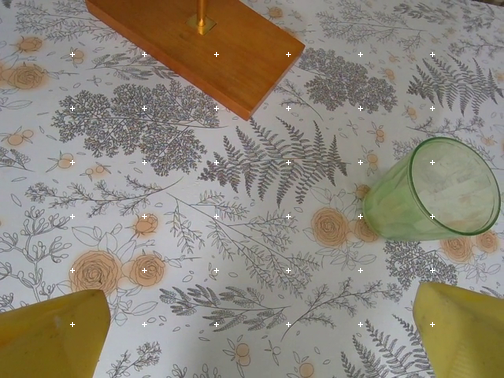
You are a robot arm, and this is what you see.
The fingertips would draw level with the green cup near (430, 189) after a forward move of 0.200 m.
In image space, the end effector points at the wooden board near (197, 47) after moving up.
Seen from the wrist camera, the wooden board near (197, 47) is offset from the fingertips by 0.064 m to the left.
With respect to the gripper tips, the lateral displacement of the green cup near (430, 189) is 0.170 m to the right.
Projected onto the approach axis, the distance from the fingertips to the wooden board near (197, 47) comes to 0.290 m.
